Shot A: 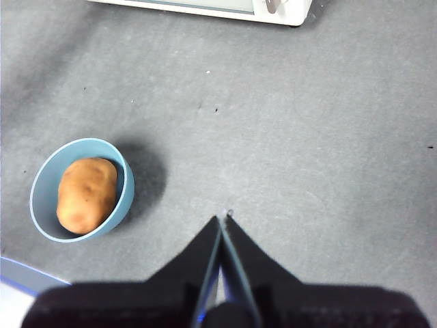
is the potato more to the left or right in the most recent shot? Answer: Left.
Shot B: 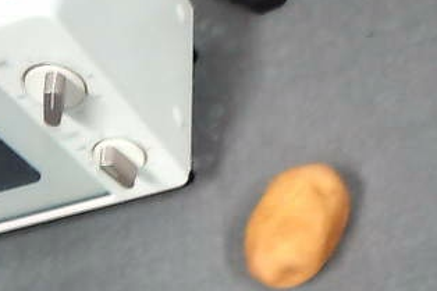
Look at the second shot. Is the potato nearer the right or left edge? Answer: Right.
